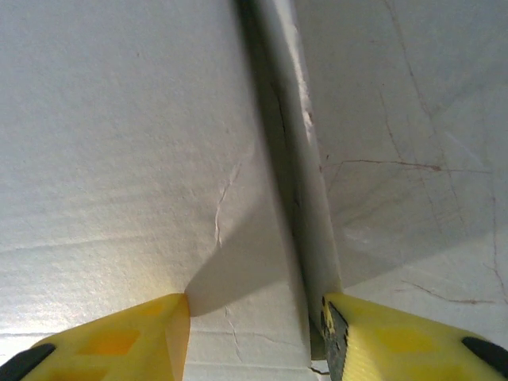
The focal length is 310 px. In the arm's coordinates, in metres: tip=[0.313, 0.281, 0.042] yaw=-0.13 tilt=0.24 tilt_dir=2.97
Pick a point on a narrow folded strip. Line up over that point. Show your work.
Narrow folded strip: pixel (305, 198)
Spot straight below the gripper: (255, 308)
Gap right in the image ≈ 0.012 m
Gap up in the image ≈ 0.027 m
Image right, in the arm's axes = (cos(yaw), sin(yaw)) = (cos(-0.13), sin(-0.13)) = (0.992, -0.130)
Image up, in the arm's axes = (-sin(yaw), cos(yaw)) = (0.130, 0.992)
Move = gap right × image right + gap up × image up = 0.012 × (0.992, -0.130) + 0.027 × (0.130, 0.992) = (0.015, 0.025) m
Goal = tip + move = (0.313, 0.281) + (0.015, 0.025) = (0.328, 0.306) m
Distance to move = √(0.015² + 0.025²) = 0.029 m
Lined up before the move (within 0.02 m)? 0.029 ≥ 0.02, so no
